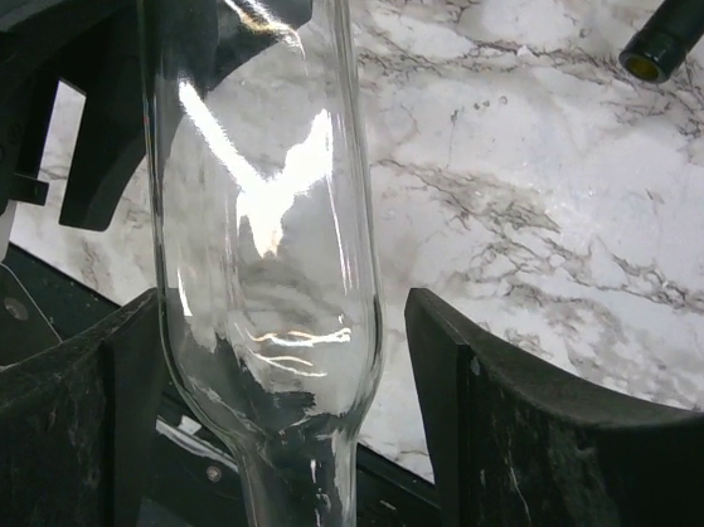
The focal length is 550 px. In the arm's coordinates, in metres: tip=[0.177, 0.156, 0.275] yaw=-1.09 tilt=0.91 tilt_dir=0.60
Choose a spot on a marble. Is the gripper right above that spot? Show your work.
Marble: pixel (607, 206)
Going straight down, the gripper lands at: (361, 265)
Offset right in the picture: about 0.173 m
Offset up in the picture: about 0.042 m
Picture right, in the arm's axes = (cos(yaw), sin(yaw)) = (cos(-1.09), sin(-1.09)) = (0.462, -0.887)
Picture up, in the arm's axes = (-sin(yaw), cos(yaw)) = (0.887, 0.462)
Move = offset right * picture right + offset up * picture up = 0.173 * (0.462, -0.887) + 0.042 * (0.887, 0.462) = (0.117, -0.134) m
Goal = tip + move = (0.177, 0.156) + (0.117, -0.134) = (0.294, 0.022) m
Length of the move = sqrt(0.117^2 + (-0.134)^2) = 0.178 m
Lined up (within 0.02 m)? 0.178 >= 0.02, so no
